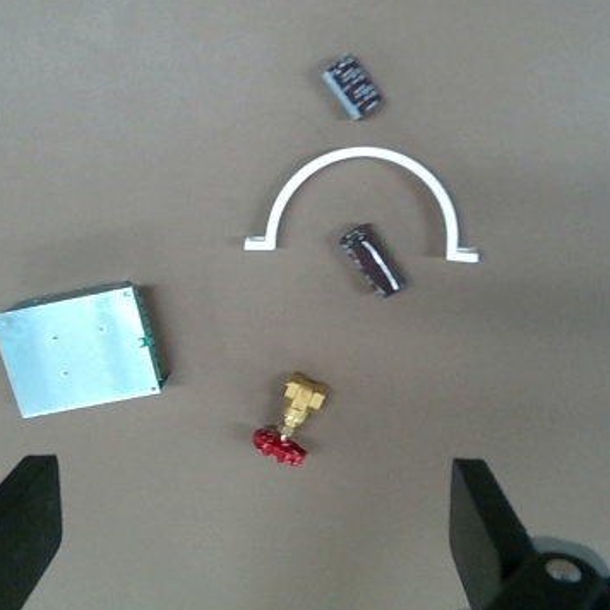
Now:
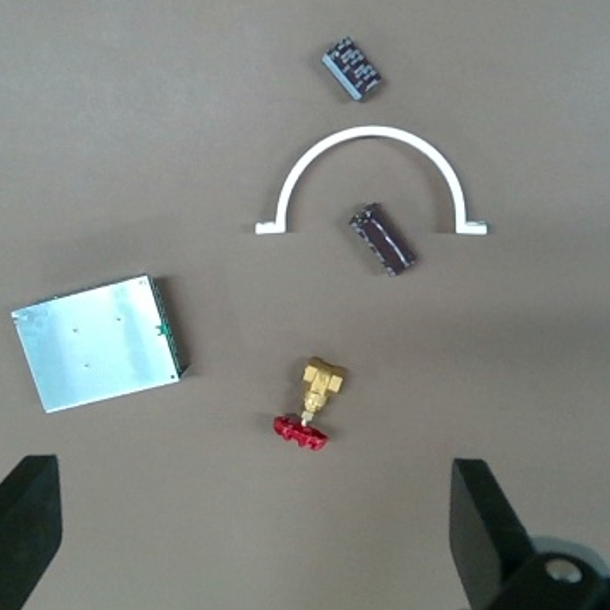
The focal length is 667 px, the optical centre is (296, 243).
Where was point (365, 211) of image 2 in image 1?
[357, 232]
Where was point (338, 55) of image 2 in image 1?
[339, 73]
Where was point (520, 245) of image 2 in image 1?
[509, 273]
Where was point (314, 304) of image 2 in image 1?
[300, 320]
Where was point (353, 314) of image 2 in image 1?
[339, 332]
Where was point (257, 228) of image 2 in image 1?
[246, 243]
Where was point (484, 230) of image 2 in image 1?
[474, 258]
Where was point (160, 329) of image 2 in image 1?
[143, 341]
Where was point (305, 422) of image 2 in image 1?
[285, 437]
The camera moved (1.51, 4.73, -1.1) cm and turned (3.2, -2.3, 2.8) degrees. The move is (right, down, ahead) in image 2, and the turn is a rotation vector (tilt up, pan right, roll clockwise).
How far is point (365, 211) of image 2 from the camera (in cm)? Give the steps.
Same point in image 1: (357, 232)
Lens distortion: small
Corrected for the turn = (357, 232) rotated by (-3.2, 2.3, -2.8) degrees = (384, 266)
Shift in y = 266 − 211 = 55 px
Pixels from centre = 266 − 243 = 23 px
Depth = (focal length × move down − pixels from centre × move ahead) / shift = (667 × 4.73 − 23 × (-1.1)) / 55 = (3154.91 − (-25.3)) / 55 = 3180.21 / 55 = 57.8 cm
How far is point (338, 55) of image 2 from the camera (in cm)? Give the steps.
Same point in image 1: (339, 73)
Lens distortion: small
Corrected for the turn = (339, 73) rotated by (-3.2, 2.3, -2.8) degrees = (358, 109)
Shift in y = 109 − 55 = 54 px
Pixels from centre = 109 − 243 = -134 px
Depth = (focal length × move down − pixels from centre × move ahead) / shift = (667 × 4.73 − (-134) × (-1.1)) / 54 = (3154.91 − 147.4) / 54 = 3007.51 / 54 = 55.7 cm
